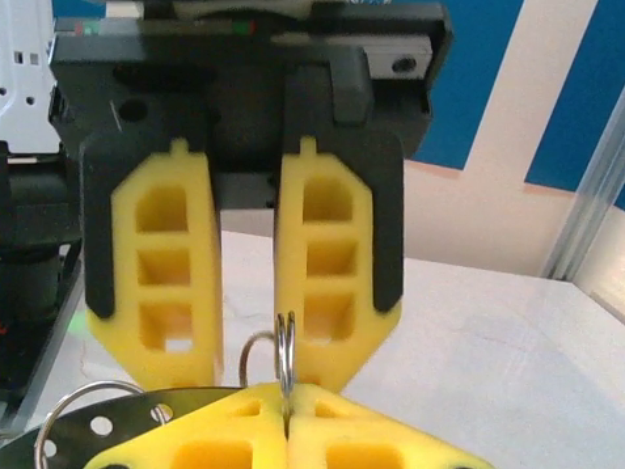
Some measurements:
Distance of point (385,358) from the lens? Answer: approx. 0.512 m
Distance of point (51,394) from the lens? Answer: approx. 0.357 m
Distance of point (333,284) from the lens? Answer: approx. 0.107 m
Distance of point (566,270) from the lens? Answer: approx. 0.885 m
